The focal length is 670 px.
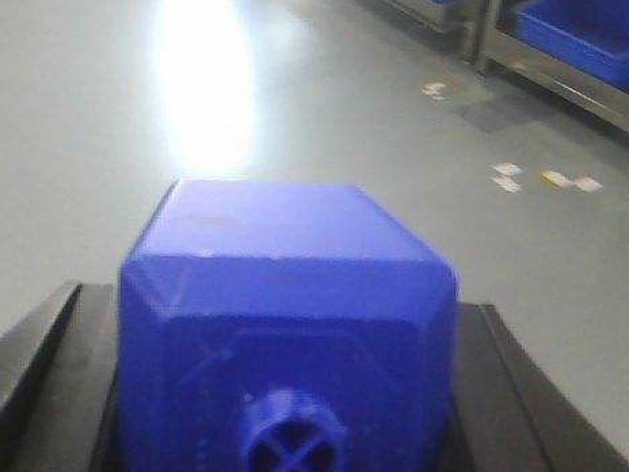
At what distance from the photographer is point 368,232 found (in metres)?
0.101

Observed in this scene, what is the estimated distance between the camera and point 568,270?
1.619m

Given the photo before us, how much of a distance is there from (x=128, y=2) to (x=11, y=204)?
4.703 ft

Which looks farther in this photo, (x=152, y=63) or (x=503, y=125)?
(x=152, y=63)

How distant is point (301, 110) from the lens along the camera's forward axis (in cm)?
213.7

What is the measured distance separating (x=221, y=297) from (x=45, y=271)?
5.040 feet

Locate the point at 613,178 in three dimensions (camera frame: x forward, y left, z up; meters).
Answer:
(1.930, -0.822, 0.162)

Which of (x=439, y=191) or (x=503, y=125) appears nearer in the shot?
(x=439, y=191)

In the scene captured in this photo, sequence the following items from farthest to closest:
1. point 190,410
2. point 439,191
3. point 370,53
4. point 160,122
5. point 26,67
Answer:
point 370,53, point 26,67, point 160,122, point 439,191, point 190,410

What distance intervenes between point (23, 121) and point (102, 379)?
211.0 centimetres

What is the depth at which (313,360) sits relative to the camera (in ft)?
0.278

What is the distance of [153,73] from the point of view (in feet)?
7.484

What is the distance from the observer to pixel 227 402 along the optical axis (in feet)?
0.283

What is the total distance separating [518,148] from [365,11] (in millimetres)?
1114

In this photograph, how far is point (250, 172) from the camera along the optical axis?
6.102ft

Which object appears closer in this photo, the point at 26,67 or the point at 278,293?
the point at 278,293

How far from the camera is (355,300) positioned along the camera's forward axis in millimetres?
86

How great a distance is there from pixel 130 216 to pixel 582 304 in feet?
3.521

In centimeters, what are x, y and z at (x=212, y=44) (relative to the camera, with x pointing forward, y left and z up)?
(249.8, 38.8, 73.1)

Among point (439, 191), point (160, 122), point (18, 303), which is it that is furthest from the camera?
point (160, 122)

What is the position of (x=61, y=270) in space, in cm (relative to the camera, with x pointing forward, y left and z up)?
(150.7, 57.7, -8.0)

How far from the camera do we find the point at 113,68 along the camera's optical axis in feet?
7.549

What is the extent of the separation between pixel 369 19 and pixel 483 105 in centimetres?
76.6
